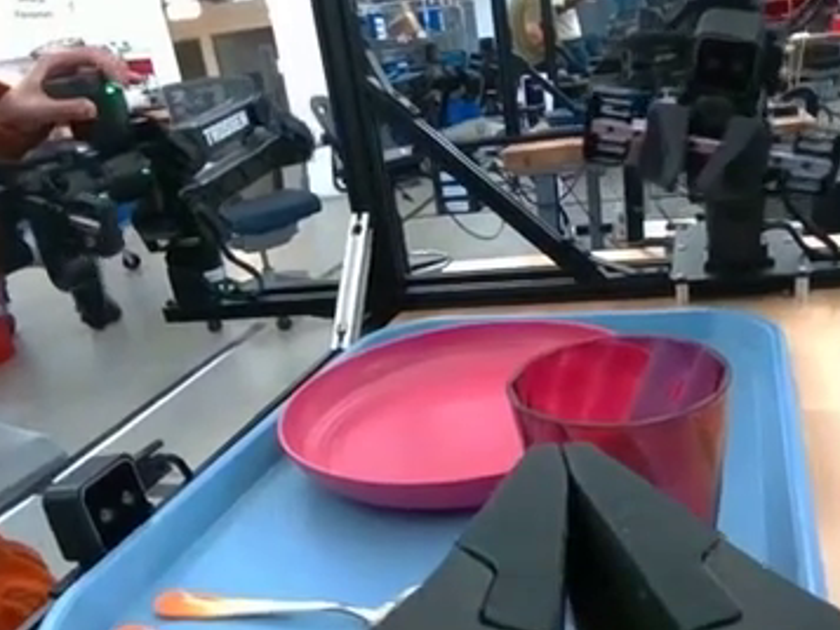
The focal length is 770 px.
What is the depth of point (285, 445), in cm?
46.2
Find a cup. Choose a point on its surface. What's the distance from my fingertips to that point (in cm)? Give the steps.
Where the fingertips would meet: pixel (571, 485), depth ≈ 10.9 cm
Cup: pixel (622, 391), depth ≈ 33.4 cm
Forward = object depth - fingertip depth = 33.4 - 10.9 = 22.5 cm
Right of the fingertips ≈ 4.4 cm
Down from the fingertips ≈ -0.3 cm
Total distance = sqrt(forward^2 + right^2 + down^2) = sqrt(22.5^2 + 4.4^2 + (-0.3)^2) = 22.9 cm
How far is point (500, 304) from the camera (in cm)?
78.5
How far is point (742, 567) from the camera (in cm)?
7.0
